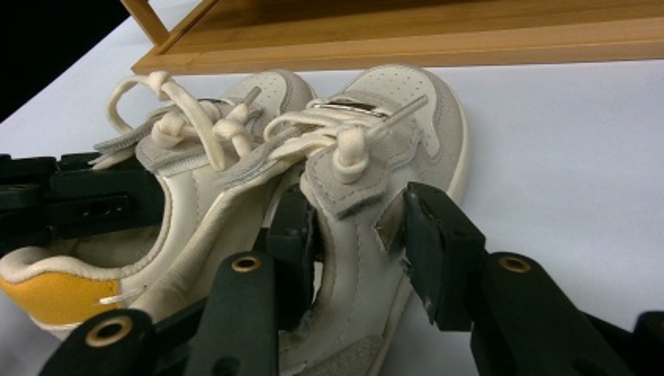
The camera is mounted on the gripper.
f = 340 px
Is the spot at [461, 361] nearer to the point the photo was taken from than the spot at [559, 91]?
A: No
B: Yes
B
Compute the depth of the spot at [526, 332] in camera coordinates.
A: 0.3 in
B: 2.0 in
C: 1.0 in
D: 0.5 in
B
camera to the spot at [340, 229] distance pls
A: 2.2 in
B: 3.2 in
B
Give an estimate of the distance between the spot at [559, 91] and the spot at [254, 169].
A: 11.6 in
B: 6.2 in
B
